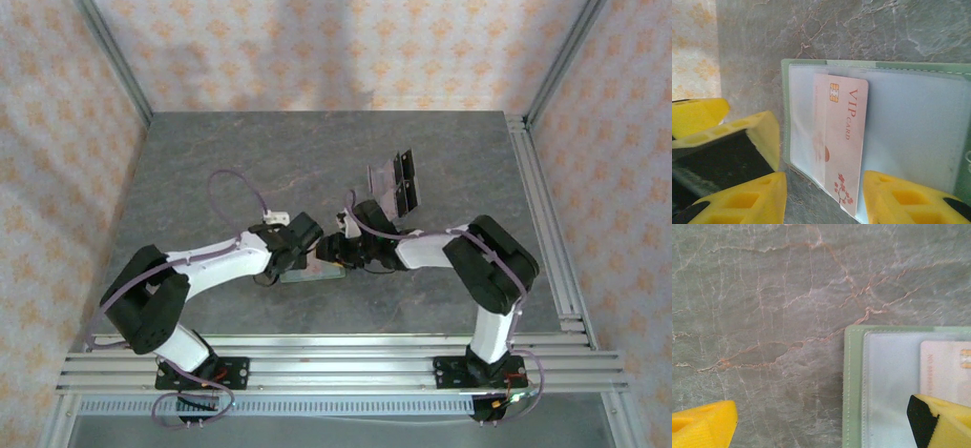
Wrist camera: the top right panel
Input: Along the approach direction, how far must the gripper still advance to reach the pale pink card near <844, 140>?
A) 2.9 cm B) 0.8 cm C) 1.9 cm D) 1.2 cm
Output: A
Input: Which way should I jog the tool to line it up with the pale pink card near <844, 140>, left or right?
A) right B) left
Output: A
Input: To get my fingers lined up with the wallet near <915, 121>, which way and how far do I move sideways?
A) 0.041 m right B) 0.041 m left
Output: A
